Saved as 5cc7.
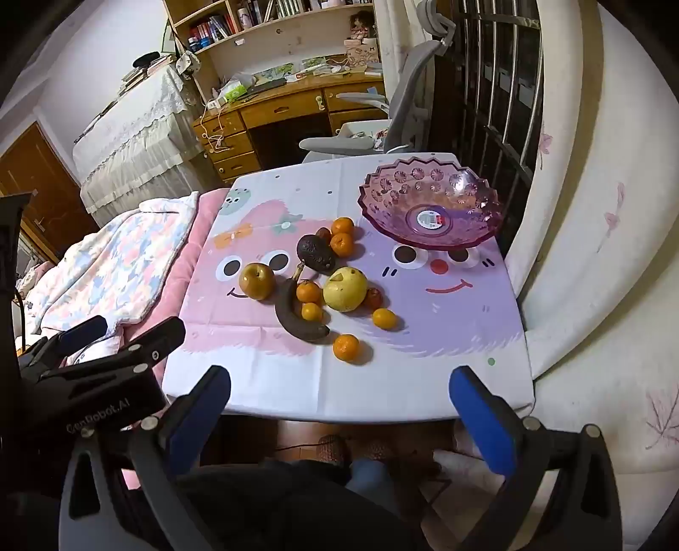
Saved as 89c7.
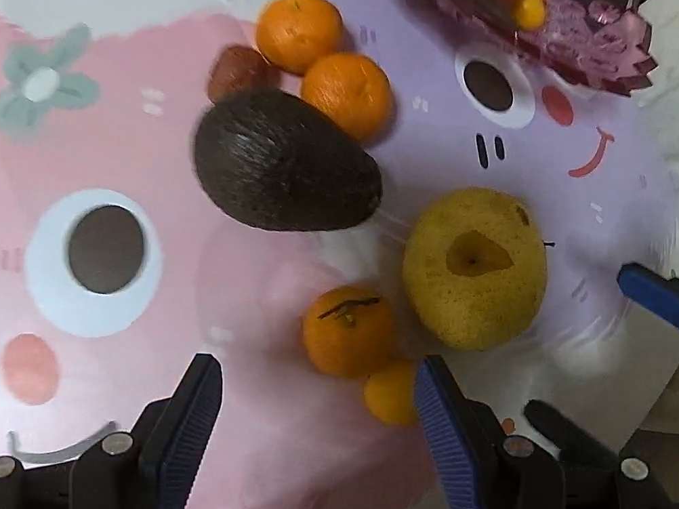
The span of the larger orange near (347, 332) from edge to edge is 0.039 meters.
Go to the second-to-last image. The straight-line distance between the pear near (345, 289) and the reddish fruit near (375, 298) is 0.052 meters.
